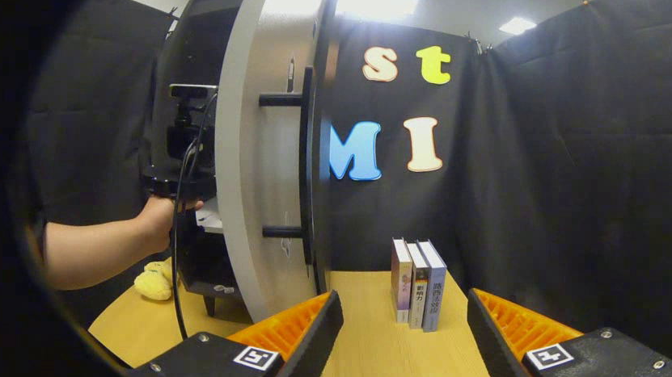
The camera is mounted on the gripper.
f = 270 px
- Tell me the distance from the camera to the surface at column 546, row 130. Use cm. Leave out the unit.
= 68.8
- Tell me the distance from the camera to the surface at column 496, row 60. Use cm. Leave out the unit.
= 98.0
- Tell me the distance from the camera to the surface at column 415, row 81. Use cm. Leave out the unit.
= 115.7
- Tell me the distance from the camera to the surface at column 439, row 35. Use cm. Leave out the unit.
= 119.7
- Tell me the distance from the camera to the surface at column 378, row 72. Use cm. Leave out the unit.
= 116.3
- Tell me the distance from the camera to the surface at column 493, row 233. Use cm. Leave out the unit.
= 88.7
- How far off is the surface at column 482, row 289 from whoever took this picture? Use cm. Leave out the unit.
= 87.2
